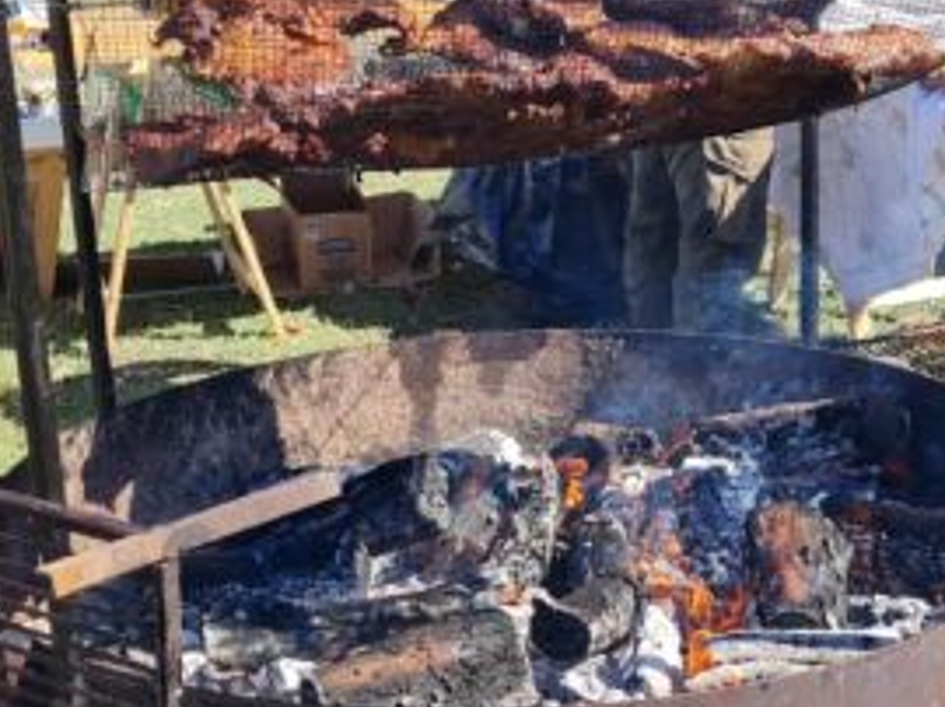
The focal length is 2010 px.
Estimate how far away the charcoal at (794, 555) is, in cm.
333.8
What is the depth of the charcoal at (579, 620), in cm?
313.9
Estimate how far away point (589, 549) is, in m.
3.400
